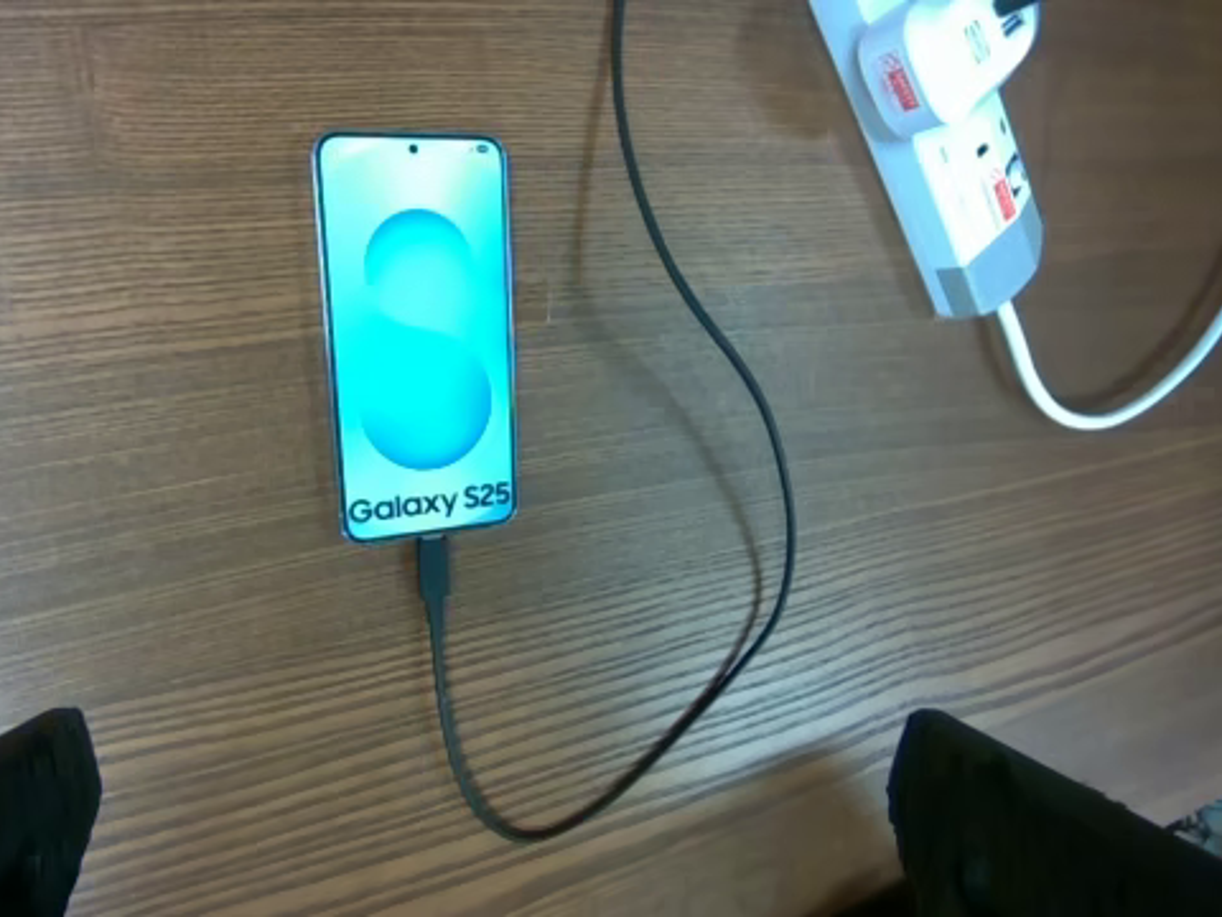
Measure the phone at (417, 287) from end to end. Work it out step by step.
Real size ≈ 14.4 cm
Edge pixels: (408, 136), (432, 530)
Size in the image = √((432 − 408)² + (530 − 136)²) = 395 px
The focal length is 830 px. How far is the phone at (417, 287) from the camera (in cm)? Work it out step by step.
Distance = focal length × real size ÷ size in the image = 830 × 14.4 ÷ 395 = 30.3 cm
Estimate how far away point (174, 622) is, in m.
0.29
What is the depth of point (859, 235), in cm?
38.5
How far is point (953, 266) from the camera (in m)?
0.38
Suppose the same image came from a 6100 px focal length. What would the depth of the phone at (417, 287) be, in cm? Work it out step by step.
Distance = focal length × real size ÷ size in the image = 6100 × 14.4 ÷ 395 = 222.4 cm
